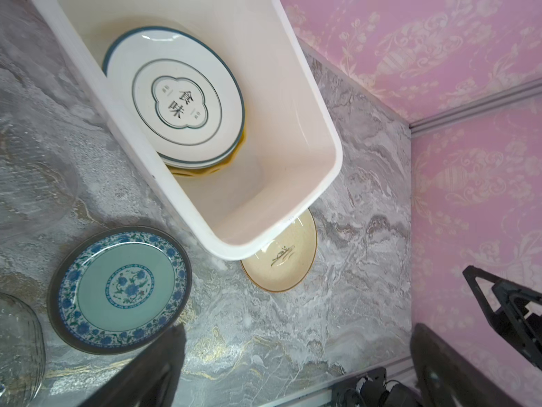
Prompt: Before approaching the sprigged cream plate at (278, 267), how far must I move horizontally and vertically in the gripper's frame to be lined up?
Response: To line the gripper up with the sprigged cream plate at (278, 267) in its own frame, it should move 3.4 centimetres to the left and 22.3 centimetres down.

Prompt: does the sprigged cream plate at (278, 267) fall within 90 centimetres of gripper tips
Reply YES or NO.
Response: YES.

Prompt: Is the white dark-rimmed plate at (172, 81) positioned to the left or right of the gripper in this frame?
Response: Easy: left.

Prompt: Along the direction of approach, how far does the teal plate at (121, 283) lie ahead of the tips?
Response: It's 17.5 centimetres.

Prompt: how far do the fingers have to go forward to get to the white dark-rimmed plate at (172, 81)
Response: Something like 30.9 centimetres.

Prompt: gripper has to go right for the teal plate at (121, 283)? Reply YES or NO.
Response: NO.

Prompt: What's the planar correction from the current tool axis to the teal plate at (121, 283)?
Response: The in-plane displacement from the gripper axis to the teal plate at (121, 283) amounts to 23.2 centimetres to the left and 14.0 centimetres down.

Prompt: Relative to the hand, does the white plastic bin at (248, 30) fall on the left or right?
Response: Left, as far as I can tell.

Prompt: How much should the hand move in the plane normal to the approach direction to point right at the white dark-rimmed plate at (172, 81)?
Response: The gripper should go 17.3 centimetres to the left and 8.4 centimetres up.

